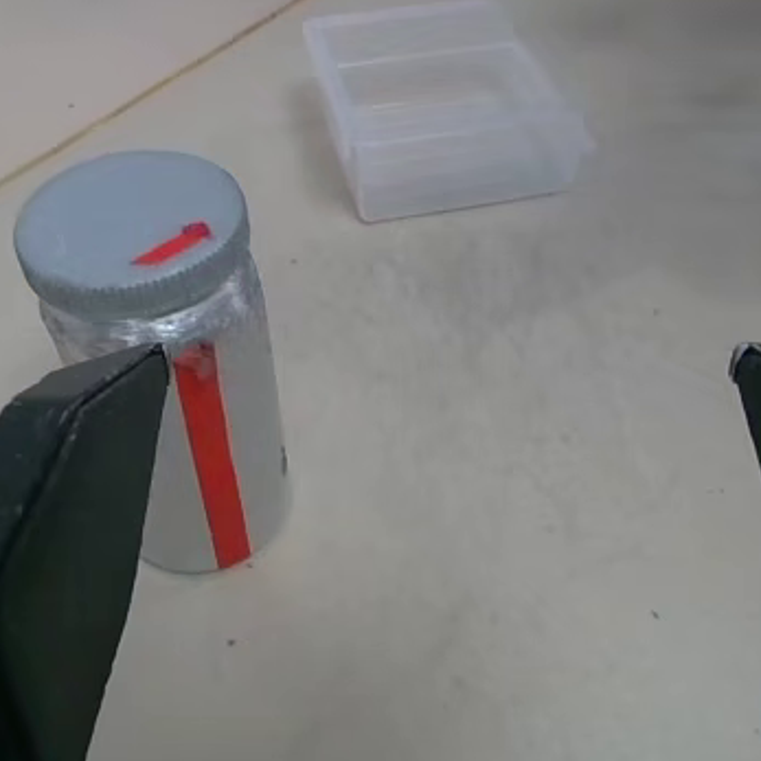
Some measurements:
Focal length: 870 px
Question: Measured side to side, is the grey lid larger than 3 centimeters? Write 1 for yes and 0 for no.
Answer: 1

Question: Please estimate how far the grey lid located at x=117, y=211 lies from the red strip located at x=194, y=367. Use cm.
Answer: 3.7

